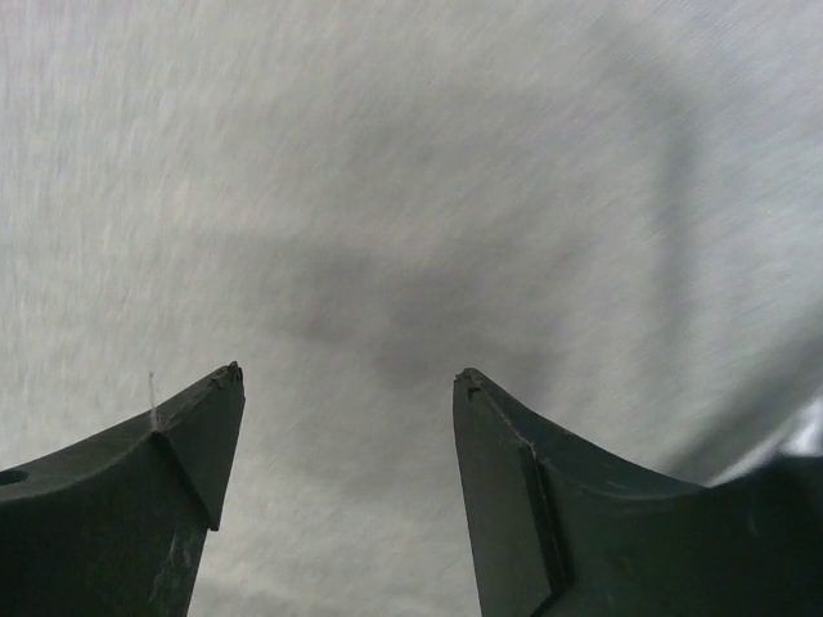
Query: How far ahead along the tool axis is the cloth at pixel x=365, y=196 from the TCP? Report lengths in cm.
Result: About 6.7 cm.
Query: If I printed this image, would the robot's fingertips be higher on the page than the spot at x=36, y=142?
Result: No.
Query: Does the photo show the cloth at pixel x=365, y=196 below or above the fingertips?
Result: Above.
